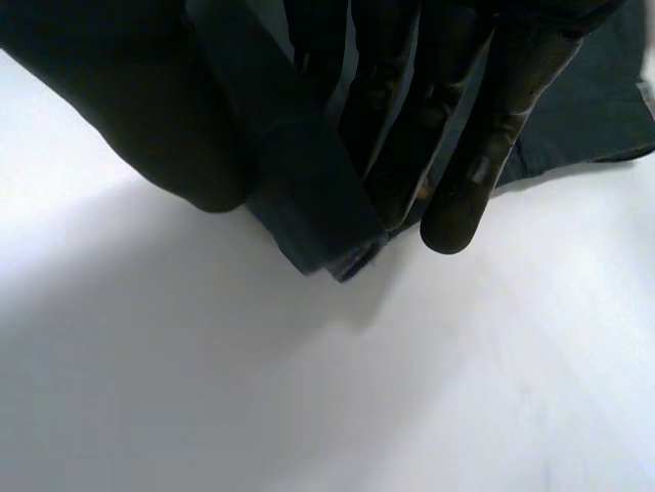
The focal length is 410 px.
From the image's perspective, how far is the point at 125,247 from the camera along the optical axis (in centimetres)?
13.7

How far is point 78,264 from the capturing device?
13.0 centimetres

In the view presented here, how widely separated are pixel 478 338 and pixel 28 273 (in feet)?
0.58

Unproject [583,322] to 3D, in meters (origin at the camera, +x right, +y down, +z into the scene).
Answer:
(0.142, 0.043, 0.218)

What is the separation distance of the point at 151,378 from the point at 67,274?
0.04 m

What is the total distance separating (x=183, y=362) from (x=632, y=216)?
316 millimetres

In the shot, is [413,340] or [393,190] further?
[413,340]

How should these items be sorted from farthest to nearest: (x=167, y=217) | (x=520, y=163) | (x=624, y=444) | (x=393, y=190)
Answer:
1. (x=520, y=163)
2. (x=624, y=444)
3. (x=167, y=217)
4. (x=393, y=190)

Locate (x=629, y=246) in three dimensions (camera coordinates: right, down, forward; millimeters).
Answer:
(207, 3, 270)

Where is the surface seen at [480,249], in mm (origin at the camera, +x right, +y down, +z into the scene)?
(81, 4, 208)

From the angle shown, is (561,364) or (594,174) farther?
(594,174)

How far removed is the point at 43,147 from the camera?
0.14 meters

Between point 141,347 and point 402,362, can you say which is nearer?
point 141,347

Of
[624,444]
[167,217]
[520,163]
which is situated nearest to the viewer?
[167,217]

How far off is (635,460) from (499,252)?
116 mm

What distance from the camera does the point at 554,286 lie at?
0.22 meters

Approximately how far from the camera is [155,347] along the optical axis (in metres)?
0.13

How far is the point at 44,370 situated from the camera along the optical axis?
11.5 cm

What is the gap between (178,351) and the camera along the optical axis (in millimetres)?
131

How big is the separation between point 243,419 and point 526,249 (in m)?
0.18

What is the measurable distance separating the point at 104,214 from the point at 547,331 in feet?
0.68

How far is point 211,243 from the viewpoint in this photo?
0.495ft

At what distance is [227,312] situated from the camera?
0.468 feet
